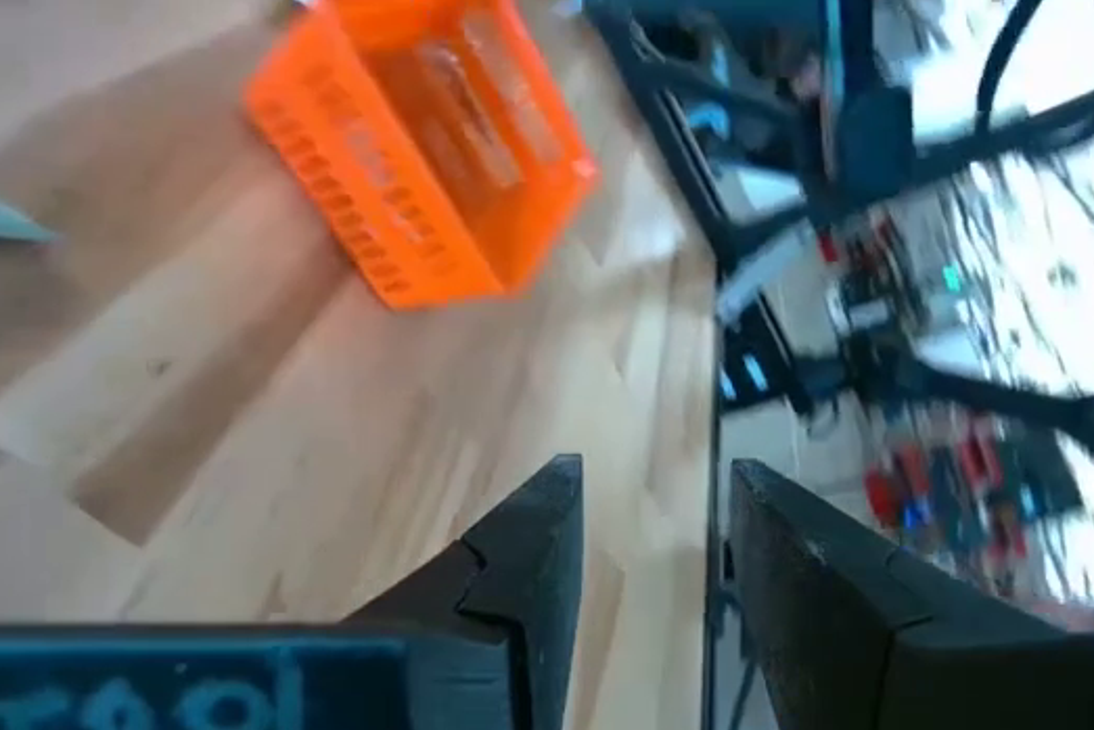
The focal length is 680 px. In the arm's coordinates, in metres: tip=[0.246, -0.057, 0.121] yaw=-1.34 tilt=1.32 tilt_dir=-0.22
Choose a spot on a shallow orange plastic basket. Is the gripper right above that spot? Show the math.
Shallow orange plastic basket: pixel (438, 216)
Spot straight below the gripper: (167, 639)
Offset right in the picture ≈ 0.002 m
Offset up in the picture ≈ 0.129 m
Picture right, in the arm's axes = (cos(yaw), sin(yaw)) = (cos(-1.34), sin(-1.34)) = (0.229, -0.973)
Picture up, in the arm's axes = (-sin(yaw), cos(yaw)) = (0.973, 0.229)
Move = offset right × picture right + offset up × picture up = 0.002 × (0.229, -0.973) + 0.129 × (0.973, 0.229) = (0.126, 0.028) m
New position = tip + move = (0.246, -0.057) + (0.126, 0.028) = (0.372, -0.029) m
Distance to move = √(0.126² + 0.028²) = 0.129 m
Lined up (within 0.02 m)? 0.129 ≥ 0.02, so no
